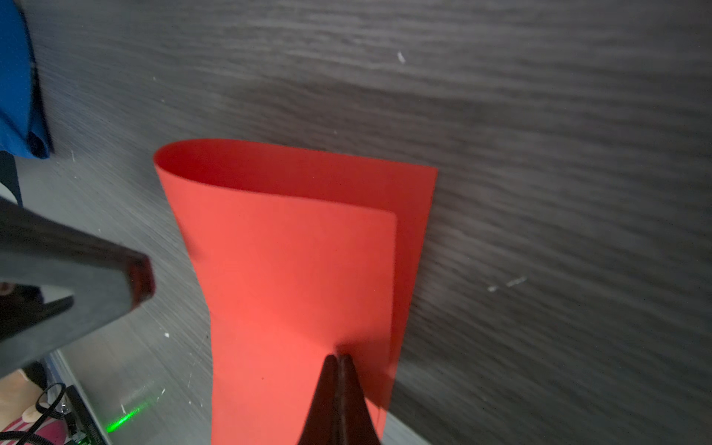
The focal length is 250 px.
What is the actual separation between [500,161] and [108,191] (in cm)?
24.2

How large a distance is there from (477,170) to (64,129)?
312 millimetres

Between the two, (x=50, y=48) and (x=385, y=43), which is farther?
(x=50, y=48)

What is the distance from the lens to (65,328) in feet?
0.241

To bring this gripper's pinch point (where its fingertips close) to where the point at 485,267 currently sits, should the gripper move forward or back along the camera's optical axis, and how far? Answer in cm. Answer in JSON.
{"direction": "back", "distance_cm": 2.8}

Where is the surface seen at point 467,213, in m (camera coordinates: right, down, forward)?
(0.033, -0.003, 0.066)

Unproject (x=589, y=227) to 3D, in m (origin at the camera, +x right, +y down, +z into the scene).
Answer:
(0.054, 0.000, 0.054)

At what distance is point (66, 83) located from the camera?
190mm

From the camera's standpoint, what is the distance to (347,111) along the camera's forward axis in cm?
7.7

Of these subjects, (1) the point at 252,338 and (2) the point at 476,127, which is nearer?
(2) the point at 476,127

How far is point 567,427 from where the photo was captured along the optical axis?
0.063m

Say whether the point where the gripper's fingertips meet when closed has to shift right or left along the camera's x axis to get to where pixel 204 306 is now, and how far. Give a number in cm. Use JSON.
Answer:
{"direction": "left", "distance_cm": 7.6}

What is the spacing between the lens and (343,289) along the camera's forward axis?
85 mm

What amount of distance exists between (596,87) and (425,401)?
0.089 meters

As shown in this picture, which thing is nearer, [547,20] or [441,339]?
[547,20]

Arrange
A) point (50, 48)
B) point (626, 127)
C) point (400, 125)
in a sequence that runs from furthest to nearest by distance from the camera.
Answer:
point (50, 48), point (400, 125), point (626, 127)

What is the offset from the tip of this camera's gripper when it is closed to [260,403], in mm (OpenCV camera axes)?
(-40, 35, 33)

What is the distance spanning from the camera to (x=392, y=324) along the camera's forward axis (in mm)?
82

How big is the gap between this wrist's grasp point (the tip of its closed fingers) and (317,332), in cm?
1.4

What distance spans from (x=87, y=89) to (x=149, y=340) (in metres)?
0.174

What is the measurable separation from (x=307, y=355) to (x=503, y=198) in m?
0.089

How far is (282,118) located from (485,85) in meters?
0.064

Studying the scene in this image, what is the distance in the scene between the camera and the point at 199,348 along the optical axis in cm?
15.2

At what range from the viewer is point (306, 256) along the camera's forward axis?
87 millimetres

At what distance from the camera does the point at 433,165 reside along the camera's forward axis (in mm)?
68

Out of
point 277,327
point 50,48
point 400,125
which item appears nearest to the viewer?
point 400,125

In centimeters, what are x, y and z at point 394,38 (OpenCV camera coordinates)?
(1.4, -4.7, 6.7)
